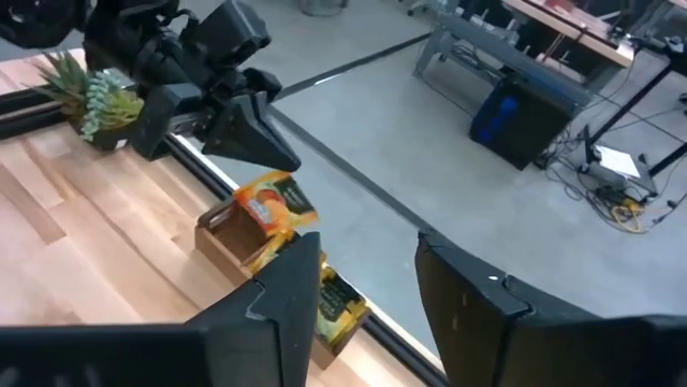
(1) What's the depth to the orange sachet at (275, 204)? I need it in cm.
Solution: Approximately 31.7 cm.
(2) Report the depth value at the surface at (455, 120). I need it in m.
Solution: 2.666 m from the camera.
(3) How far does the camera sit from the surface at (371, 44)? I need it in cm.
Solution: 316.0 cm from the camera.
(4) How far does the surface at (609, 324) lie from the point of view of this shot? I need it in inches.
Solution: About 1.6 in.
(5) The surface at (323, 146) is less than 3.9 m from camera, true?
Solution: Yes
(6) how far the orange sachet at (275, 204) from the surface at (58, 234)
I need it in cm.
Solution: About 33.1 cm, straight-line.
